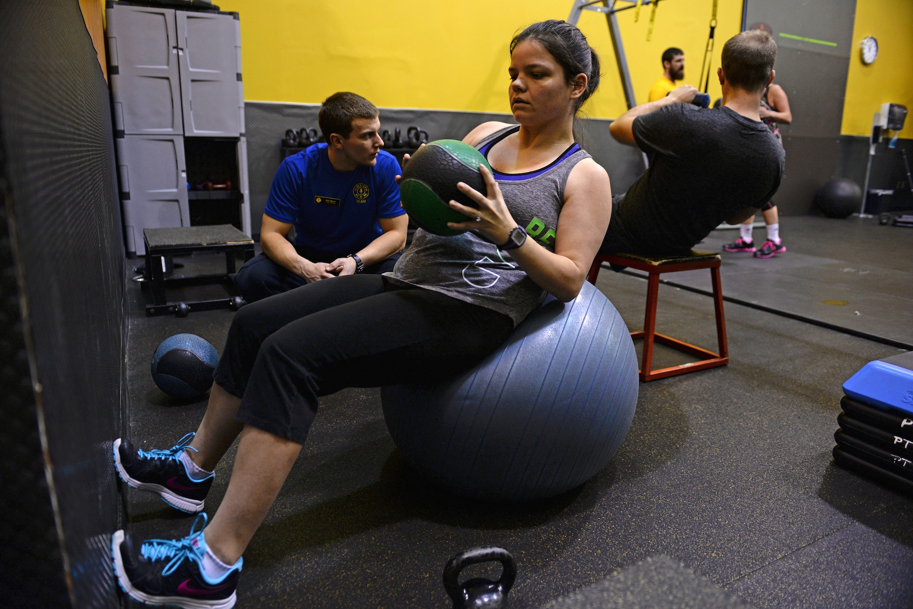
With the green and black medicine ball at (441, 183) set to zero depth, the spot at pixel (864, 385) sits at 0.50 m.
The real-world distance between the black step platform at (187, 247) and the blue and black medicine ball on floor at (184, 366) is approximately 1.20 m.
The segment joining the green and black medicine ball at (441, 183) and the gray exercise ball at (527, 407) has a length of 0.57 m.
